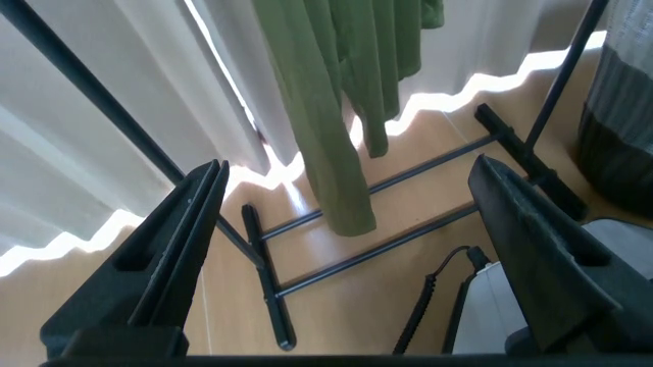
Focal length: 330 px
Q: Point column 495, row 51 further away than point column 222, row 104? Write 1 for yes and 0 for no.
A: 1
Q: Does the camera see point column 180, row 249 at a greater distance than point column 566, row 170? Write 1 for yes and 0 for no.
A: 0
Q: What's the distance from my viewpoint to point column 31, row 73 in inches? A rough figure will do.
A: About 21 inches.
Q: Estimate the real-world distance between point column 180, row 249 and point column 155, row 102. I need it in inches. A rough figure will do.
A: ~24 inches
Q: does the camera sit more than 50 inches from point column 155, row 102
Write 1 for yes and 0 for no.
A: 0
Q: Camera-to-point column 463, row 199 range in inches? A rough figure will do.
A: Somewhere near 31 inches.
Q: What is the distance between point column 222, row 104 and point column 495, row 51, measured point to point in inches? A rough figure will do.
A: Roughly 26 inches in a straight line.
